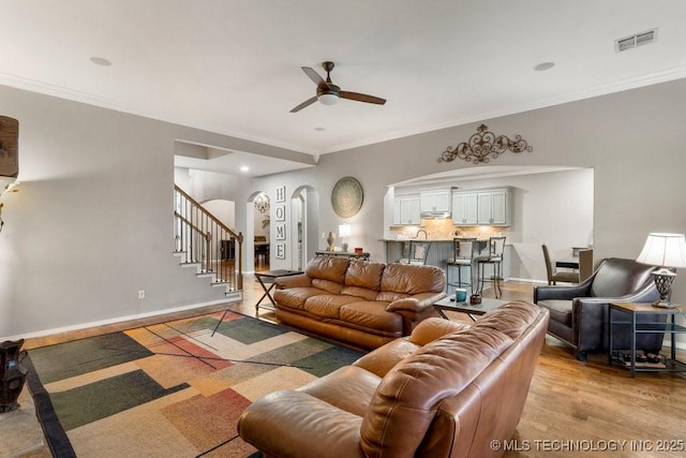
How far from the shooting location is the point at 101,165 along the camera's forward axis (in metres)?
4.45

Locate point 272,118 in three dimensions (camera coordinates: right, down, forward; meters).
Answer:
(-1.09, -1.72, 5.25)

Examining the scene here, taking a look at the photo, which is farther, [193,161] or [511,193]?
[511,193]

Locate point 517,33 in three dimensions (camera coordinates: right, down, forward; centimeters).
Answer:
(152, -170, 294)

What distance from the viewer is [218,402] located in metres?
2.47

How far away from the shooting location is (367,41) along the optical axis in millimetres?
3062

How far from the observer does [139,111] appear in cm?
473

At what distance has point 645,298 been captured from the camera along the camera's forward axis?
3.30 metres

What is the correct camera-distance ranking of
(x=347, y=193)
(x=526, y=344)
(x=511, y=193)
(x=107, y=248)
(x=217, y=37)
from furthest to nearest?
1. (x=511, y=193)
2. (x=347, y=193)
3. (x=107, y=248)
4. (x=217, y=37)
5. (x=526, y=344)

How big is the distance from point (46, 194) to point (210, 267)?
2.60 m

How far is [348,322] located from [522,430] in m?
1.80

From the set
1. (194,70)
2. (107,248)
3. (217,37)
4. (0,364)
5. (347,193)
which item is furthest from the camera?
(347,193)

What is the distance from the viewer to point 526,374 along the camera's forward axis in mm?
1633

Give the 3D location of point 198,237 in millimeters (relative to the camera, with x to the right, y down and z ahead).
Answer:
(-2904, 173, 6793)

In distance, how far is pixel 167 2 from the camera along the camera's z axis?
8.34 ft

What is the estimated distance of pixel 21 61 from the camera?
3461 millimetres

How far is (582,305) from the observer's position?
10.7ft

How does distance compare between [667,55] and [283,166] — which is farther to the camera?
[283,166]

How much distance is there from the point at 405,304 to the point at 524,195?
21.5 feet

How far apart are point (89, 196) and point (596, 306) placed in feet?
19.5

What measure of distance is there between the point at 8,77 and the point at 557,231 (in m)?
9.75

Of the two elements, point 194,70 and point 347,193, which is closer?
point 194,70

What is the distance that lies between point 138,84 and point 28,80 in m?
1.19
